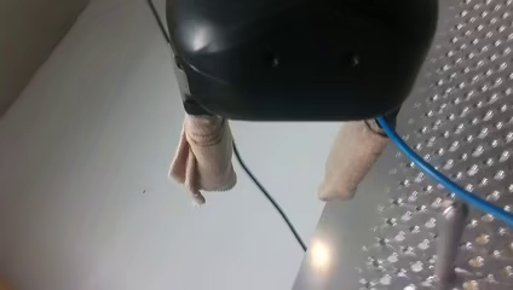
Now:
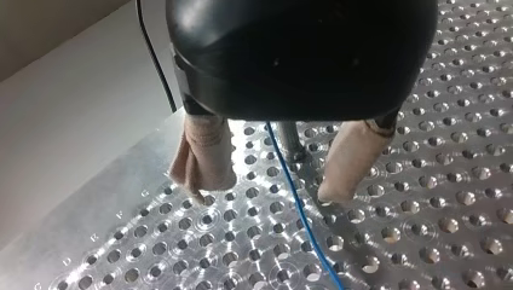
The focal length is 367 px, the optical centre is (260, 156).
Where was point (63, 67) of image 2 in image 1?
[48, 101]
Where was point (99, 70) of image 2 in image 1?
[87, 96]
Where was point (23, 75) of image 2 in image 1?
[11, 120]
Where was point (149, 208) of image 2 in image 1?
out of view
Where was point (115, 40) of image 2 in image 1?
[89, 58]
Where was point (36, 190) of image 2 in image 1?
[81, 236]
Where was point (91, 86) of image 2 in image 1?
[86, 115]
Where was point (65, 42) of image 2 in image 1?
[38, 73]
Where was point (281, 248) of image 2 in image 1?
out of view
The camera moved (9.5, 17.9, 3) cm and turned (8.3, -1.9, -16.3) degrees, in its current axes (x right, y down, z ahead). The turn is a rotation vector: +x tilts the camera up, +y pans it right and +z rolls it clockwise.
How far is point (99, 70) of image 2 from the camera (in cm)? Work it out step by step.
In image 1: (87, 96)
Lens distortion: small
Without the rotation = (87, 96) rotated by (-8.3, 1.9, 16.3) degrees = (121, 107)
Shift in y = 107 - 70 = 37 px
Pixels from centre = 107 - 156 = -49 px
Depth = (focal length × move down - pixels from centre × move ahead) / shift = (367 × 17.9 - (-49) × 3) / 37 = (6569.3 - (-147)) / 37 = 6716.3 / 37 = 181.5 cm
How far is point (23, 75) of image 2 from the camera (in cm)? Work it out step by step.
In image 1: (11, 120)
Lens distortion: small
Without the rotation = (11, 120) rotated by (-8.3, 1.9, 16.3) degrees = (44, 109)
Shift in y = 109 - 75 = 34 px
Pixels from centre = 109 - 156 = -47 px
Depth = (focal length × move down - pixels from centre × move ahead) / shift = (367 × 17.9 - (-47) × 3) / 34 = (6569.3 - (-141)) / 34 = 6710.3 / 34 = 197.4 cm
